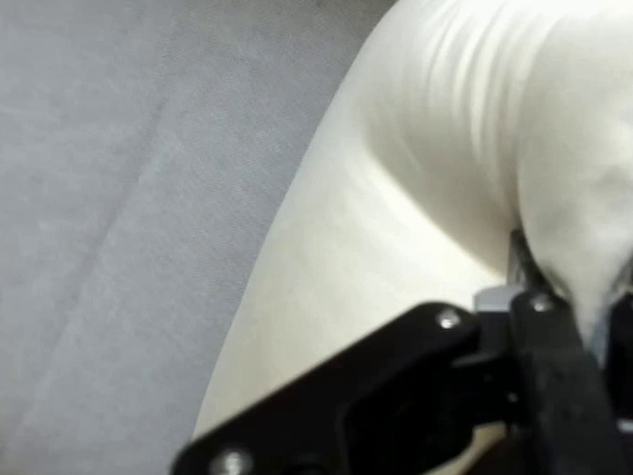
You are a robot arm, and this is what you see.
nearer the camera? the spot at pixel (94, 390) or the spot at pixel (569, 176)
Tell me briefly.
The spot at pixel (569, 176), I think.
the spot at pixel (19, 459) vs the spot at pixel (574, 85), which is further away
Tell me briefly.
The spot at pixel (19, 459), I'd say.
How far back from the lens is the spot at pixel (21, 64)? Tell me briefly.
Maybe 52.9cm.
Give me the range from the camera to the spot at pixel (325, 102). Tell me briefly.
It's about 46.4cm away.
What is the distance between the camera and the spot at pixel (161, 390)? Tell me briefly.
51.9cm from the camera.
